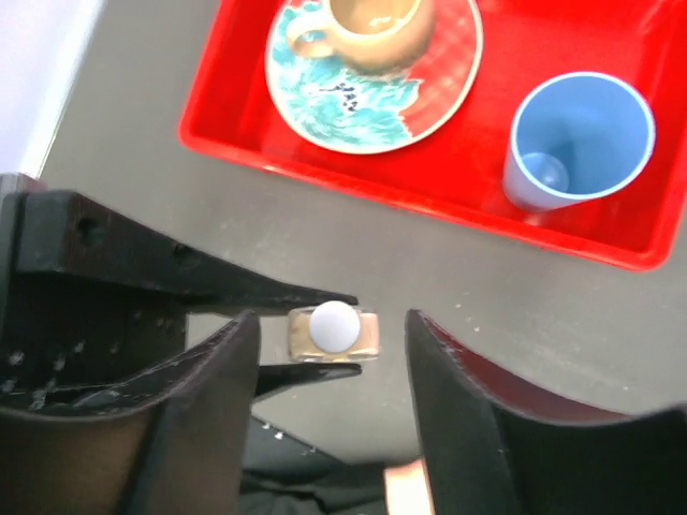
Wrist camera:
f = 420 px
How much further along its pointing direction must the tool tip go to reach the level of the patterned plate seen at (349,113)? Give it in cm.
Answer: That'd be 31.8 cm.
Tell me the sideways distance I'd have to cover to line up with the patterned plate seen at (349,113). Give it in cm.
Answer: 1.1 cm to the right or so.
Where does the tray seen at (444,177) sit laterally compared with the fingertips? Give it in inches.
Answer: Estimate: 4.2 in to the right.
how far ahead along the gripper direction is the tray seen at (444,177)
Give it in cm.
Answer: About 25.7 cm, forward only.
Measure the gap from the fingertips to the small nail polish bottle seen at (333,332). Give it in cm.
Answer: Around 0.5 cm to the small nail polish bottle seen at (333,332).
